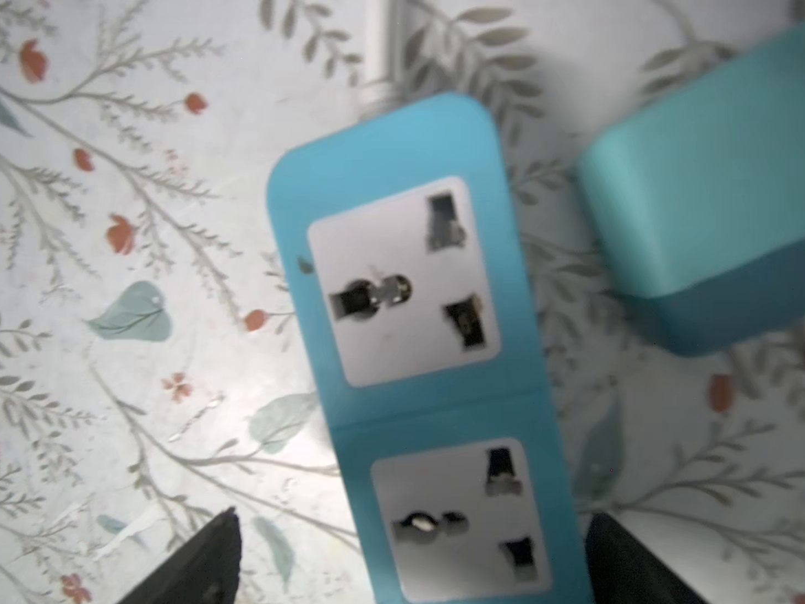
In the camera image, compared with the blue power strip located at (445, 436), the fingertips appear lower.
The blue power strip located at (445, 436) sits 3.4 centimetres from the gripper's fingertips.
